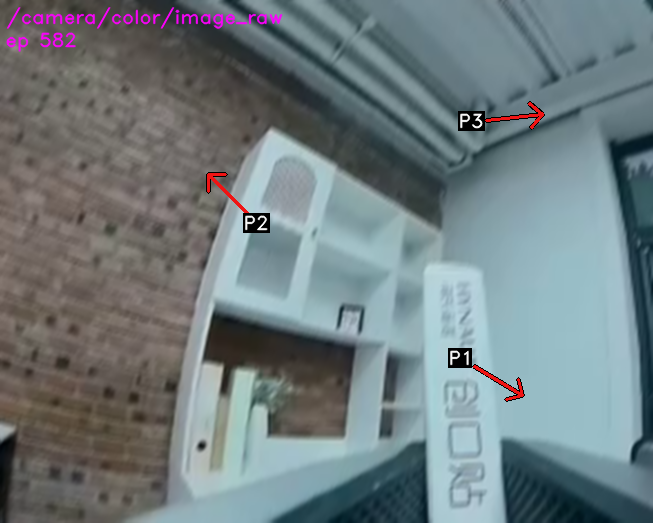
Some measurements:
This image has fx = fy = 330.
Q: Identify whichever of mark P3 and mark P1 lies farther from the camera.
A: mark P3
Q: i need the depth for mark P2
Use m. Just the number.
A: 1.44
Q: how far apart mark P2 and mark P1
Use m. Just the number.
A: 1.69
